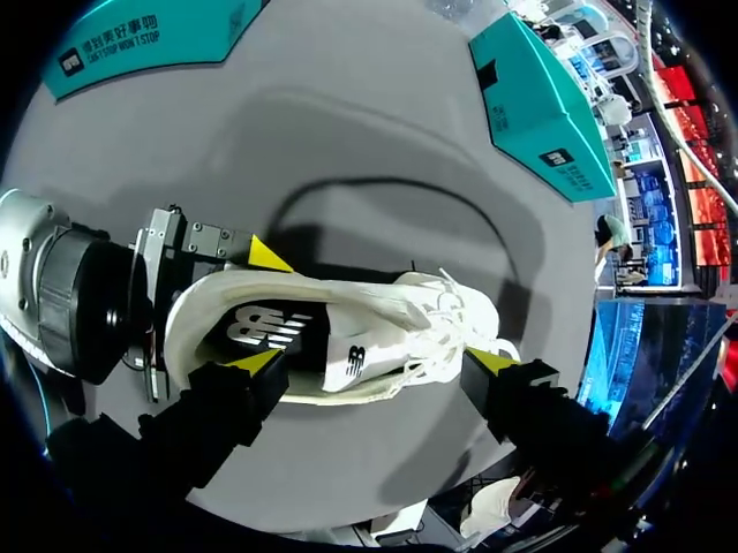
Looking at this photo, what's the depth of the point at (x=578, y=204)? 0.497 m
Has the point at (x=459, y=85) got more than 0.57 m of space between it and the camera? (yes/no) no
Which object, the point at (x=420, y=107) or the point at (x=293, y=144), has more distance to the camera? the point at (x=420, y=107)
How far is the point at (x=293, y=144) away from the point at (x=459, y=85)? 0.301 m
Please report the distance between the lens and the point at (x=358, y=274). 0.231 m
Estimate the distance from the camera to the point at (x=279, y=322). 0.159 m
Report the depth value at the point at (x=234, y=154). 0.182 m
